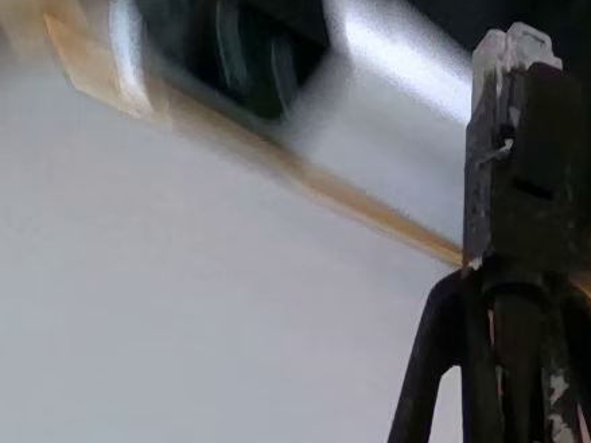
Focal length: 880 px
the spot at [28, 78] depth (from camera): 66 centimetres
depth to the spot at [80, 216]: 61 centimetres
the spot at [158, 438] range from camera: 53 centimetres
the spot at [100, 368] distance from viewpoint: 54 centimetres
